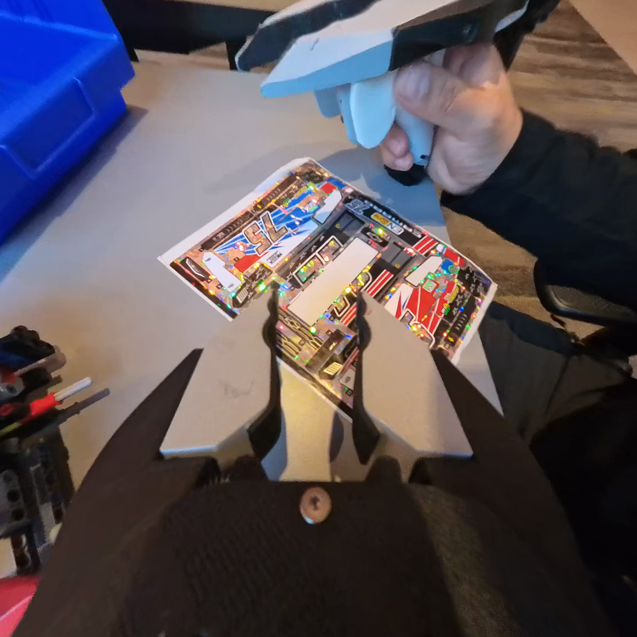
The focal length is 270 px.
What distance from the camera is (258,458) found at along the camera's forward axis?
0.247 feet

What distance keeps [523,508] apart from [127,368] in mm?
184

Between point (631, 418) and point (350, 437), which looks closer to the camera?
point (350, 437)

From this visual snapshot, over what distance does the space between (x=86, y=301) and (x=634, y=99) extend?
3.130 meters

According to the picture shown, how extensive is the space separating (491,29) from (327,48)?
0.079 meters

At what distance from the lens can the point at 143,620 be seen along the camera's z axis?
3.8 centimetres

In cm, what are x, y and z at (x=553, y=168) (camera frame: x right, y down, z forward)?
(16.1, -10.2, 18.2)

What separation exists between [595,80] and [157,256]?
10.117 feet

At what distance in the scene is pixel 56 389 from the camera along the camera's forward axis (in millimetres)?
148

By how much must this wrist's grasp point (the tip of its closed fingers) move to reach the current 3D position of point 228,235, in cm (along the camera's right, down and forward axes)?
(-6.8, -4.9, 5.2)

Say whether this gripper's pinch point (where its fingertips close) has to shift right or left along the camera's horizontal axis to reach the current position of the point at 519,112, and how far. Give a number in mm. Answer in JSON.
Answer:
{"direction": "right", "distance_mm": 129}

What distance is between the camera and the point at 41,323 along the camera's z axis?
6.42 inches

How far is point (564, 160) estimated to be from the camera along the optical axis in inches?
7.14

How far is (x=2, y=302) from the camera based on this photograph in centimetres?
16.7

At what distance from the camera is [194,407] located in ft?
0.238

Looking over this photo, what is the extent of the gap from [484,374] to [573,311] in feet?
0.493

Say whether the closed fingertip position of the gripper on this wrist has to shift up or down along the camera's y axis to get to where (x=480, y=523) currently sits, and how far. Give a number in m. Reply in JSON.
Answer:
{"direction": "down", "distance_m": 0.052}

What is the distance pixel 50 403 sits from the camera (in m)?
0.129

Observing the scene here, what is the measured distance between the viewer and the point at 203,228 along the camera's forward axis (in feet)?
0.670

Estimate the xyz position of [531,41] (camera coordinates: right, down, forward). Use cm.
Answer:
(162.7, -211.6, 204.0)

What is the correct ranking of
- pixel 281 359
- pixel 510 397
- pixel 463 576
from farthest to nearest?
pixel 510 397 → pixel 281 359 → pixel 463 576

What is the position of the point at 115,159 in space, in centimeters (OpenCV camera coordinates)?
(-17.2, -13.5, 22.7)

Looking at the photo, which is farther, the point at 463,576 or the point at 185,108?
the point at 185,108

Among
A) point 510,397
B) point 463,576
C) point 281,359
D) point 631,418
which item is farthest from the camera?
point 510,397

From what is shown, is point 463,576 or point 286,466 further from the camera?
point 286,466

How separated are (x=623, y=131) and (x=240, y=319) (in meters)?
2.646

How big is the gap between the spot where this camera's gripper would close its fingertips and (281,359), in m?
0.049
